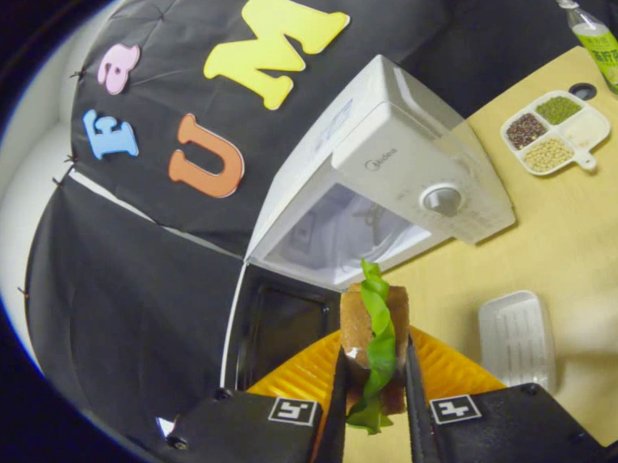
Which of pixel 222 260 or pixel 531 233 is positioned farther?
pixel 222 260

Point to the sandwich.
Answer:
[376,340]

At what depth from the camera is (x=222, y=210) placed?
1016 millimetres

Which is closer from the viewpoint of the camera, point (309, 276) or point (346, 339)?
point (346, 339)

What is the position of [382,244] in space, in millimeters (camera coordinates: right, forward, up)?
(138, 472, -29)

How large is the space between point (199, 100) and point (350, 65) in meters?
0.46

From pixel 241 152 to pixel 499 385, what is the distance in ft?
2.81

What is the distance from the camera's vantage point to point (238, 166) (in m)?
0.83

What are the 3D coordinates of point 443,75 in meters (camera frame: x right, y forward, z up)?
(0.289, 0.441, 0.425)

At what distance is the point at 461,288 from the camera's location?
0.32m

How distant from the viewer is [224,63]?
540 mm

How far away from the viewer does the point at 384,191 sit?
0.843ft

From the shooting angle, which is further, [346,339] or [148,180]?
[148,180]

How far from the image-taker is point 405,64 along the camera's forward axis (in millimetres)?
447

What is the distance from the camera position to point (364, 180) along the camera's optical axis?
24.9cm

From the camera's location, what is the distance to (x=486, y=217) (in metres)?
0.26

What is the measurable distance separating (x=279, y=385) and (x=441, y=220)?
0.27 meters

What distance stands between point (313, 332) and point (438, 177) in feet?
1.36
